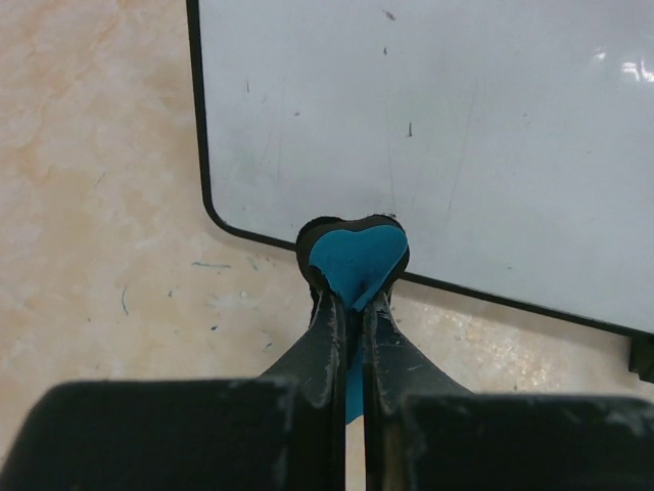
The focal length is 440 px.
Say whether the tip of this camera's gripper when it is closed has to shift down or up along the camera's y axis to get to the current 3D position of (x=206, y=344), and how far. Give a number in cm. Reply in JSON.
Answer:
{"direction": "down", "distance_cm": 3.8}

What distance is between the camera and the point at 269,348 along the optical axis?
0.854ft

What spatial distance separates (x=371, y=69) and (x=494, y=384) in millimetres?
182

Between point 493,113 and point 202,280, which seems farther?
point 202,280

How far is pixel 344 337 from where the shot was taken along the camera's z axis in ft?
0.333

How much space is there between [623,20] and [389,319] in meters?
0.157

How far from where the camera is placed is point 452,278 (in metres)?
0.256

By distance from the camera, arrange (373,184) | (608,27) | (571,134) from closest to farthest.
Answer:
1. (608,27)
2. (571,134)
3. (373,184)

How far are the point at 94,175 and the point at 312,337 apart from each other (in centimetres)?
26.3

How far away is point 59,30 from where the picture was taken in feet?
1.142

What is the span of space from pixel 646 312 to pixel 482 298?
0.284 ft

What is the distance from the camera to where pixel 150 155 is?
1.007ft

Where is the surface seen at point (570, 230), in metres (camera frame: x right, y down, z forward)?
(0.128, -0.008, 0.222)

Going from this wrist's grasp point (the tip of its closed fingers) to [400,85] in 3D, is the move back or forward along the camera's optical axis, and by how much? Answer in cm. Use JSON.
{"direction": "forward", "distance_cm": 5.3}

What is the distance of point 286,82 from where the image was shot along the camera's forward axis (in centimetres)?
21.3

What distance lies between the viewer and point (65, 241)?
0.291 meters

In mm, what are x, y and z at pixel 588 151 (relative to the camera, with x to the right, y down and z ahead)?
(122, -44, 197)

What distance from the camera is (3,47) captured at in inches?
13.62

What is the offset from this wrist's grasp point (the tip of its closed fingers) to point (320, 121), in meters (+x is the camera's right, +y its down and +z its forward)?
(-0.014, -0.081, 0.071)

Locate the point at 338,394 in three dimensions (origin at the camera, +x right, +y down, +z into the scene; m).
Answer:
(0.002, 0.023, 0.068)

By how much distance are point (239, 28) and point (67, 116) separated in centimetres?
18.5

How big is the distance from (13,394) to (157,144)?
173 millimetres

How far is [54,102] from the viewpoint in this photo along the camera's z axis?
0.326m

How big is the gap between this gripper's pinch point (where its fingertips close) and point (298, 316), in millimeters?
121

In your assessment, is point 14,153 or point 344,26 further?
point 14,153

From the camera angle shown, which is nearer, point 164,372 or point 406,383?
point 406,383

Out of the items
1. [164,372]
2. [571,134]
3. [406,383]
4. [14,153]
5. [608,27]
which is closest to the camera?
[406,383]
